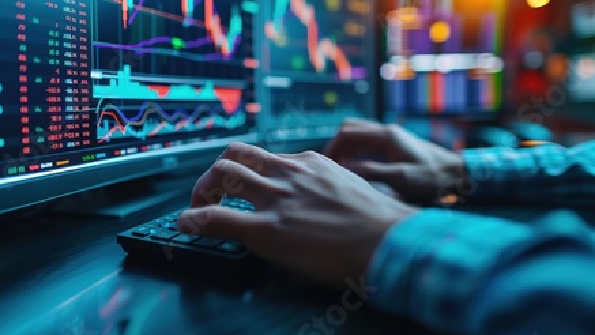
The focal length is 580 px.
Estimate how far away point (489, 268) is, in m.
0.31
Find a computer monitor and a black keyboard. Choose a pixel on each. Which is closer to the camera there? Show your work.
Computer monitor: at (445, 38), depth ≈ 107.6 cm
Black keyboard: at (183, 243), depth ≈ 42.6 cm
Depths: 42.6 < 107.6
Answer: black keyboard
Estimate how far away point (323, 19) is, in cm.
91.3
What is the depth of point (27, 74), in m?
0.45
